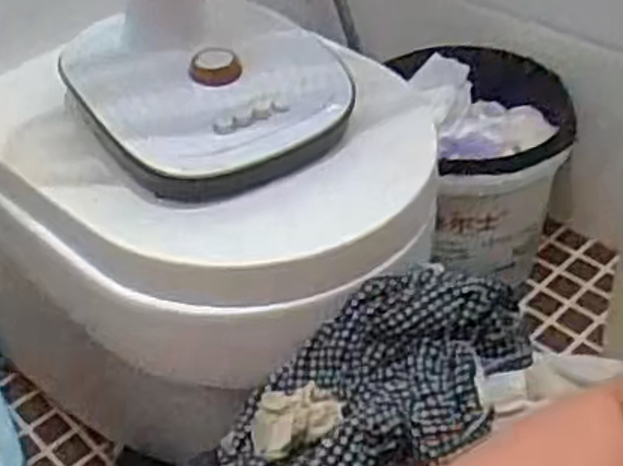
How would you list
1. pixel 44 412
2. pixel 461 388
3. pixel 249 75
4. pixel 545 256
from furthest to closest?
1. pixel 545 256
2. pixel 44 412
3. pixel 249 75
4. pixel 461 388

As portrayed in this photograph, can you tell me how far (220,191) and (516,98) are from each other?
580 mm

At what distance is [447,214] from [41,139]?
0.530 m

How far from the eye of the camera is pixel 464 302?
2.337 feet

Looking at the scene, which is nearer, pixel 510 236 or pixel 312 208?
pixel 312 208

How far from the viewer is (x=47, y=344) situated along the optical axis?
123.5 centimetres

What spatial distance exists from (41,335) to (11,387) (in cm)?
10.6

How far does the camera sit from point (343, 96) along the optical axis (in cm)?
77.3

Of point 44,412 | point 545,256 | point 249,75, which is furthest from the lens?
point 545,256

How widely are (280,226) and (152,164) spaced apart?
0.386 feet

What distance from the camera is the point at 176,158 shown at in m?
0.706

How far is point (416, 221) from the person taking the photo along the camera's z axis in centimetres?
74.8

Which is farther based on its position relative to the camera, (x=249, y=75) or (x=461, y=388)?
(x=249, y=75)

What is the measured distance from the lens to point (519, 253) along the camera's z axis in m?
1.198

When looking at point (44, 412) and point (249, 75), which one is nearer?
point (249, 75)

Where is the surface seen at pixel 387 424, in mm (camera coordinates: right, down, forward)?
(52, 132, 650)

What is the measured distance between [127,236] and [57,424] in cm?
48.6

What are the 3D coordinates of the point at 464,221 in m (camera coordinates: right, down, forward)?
(0.184, -0.014, 1.135)

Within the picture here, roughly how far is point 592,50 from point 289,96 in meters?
0.490

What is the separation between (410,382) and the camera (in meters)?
0.682

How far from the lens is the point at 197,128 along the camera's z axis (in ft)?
2.364

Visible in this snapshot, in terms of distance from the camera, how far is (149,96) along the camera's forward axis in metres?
0.730

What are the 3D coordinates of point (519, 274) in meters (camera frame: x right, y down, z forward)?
(0.276, 0.054, 1.254)
